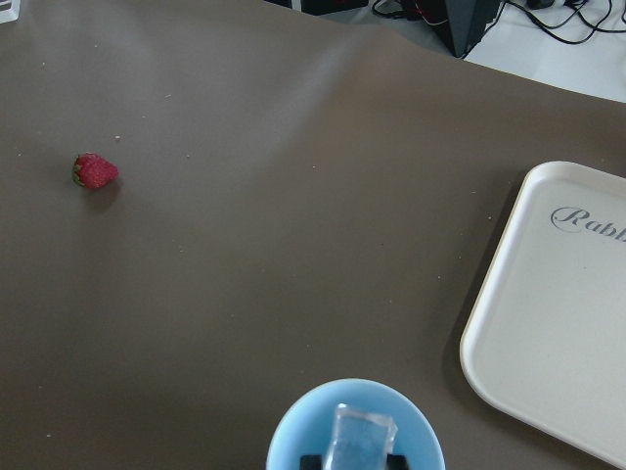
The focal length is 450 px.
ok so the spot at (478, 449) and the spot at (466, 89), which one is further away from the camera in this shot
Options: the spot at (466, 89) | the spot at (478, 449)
the spot at (466, 89)
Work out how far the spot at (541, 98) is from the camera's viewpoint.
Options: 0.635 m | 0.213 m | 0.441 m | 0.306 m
0.441 m
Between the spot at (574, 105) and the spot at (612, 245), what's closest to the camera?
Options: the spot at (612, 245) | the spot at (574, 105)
the spot at (612, 245)
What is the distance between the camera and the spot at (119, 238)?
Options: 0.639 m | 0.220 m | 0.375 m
0.375 m
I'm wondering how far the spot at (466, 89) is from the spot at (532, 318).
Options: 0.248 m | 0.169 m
0.248 m
